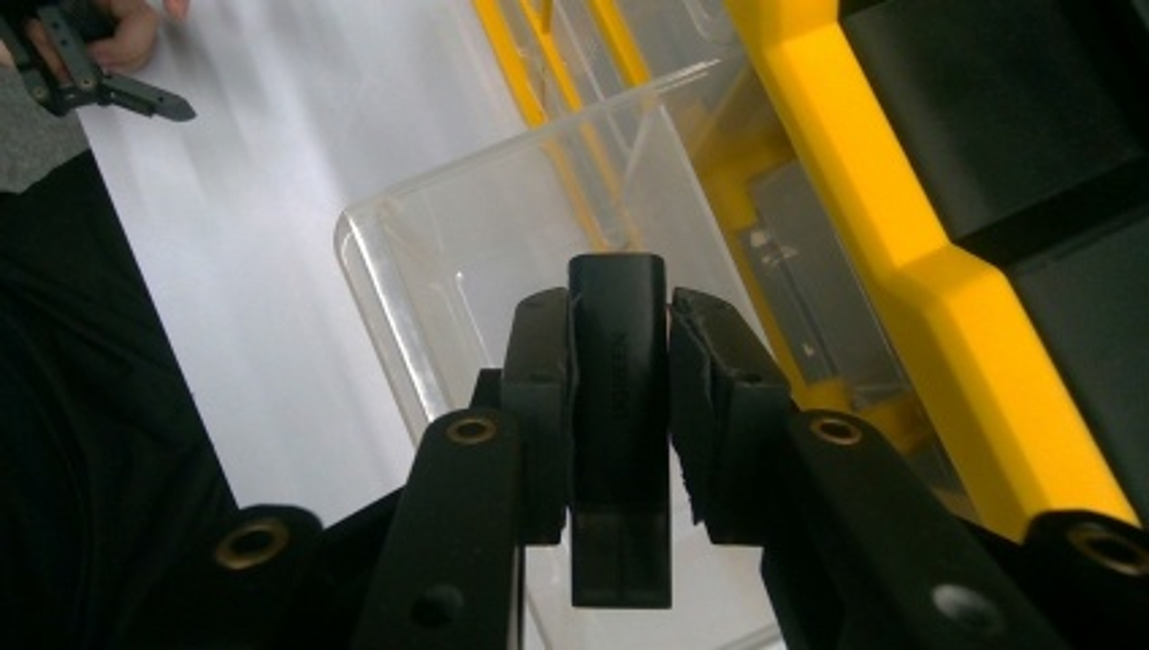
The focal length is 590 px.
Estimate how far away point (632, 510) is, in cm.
9.5
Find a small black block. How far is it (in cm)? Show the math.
Location: (619, 407)
Opposite edges: (620, 255), (620, 608)
Span in pixels = 608 - 255 = 353 px
Real span ≈ 5.8 cm
Depth = focal length × real span / span in pixels = 590 × 5.8 / 353 = 9.7 cm
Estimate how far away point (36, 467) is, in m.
0.42
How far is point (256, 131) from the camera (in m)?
0.42
